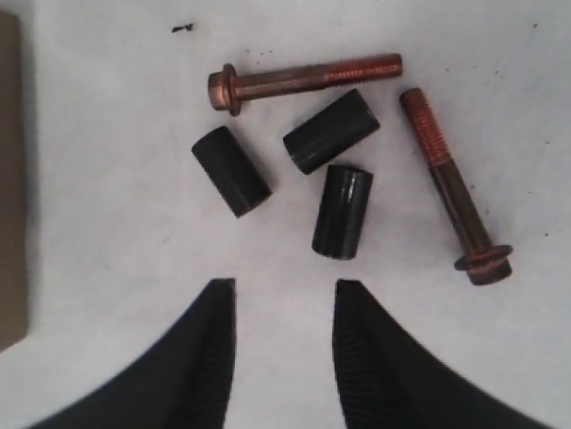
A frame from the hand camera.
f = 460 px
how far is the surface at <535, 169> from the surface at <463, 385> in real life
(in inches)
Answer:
Around 4.5 in
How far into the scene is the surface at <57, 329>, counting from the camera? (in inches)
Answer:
Around 8.5 in
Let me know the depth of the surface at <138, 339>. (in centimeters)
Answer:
Around 20.7 cm
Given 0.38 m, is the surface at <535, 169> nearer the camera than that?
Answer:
Yes
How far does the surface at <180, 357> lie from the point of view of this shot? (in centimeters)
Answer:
Around 8.1 cm
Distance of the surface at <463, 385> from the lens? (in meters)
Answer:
Around 0.074 m
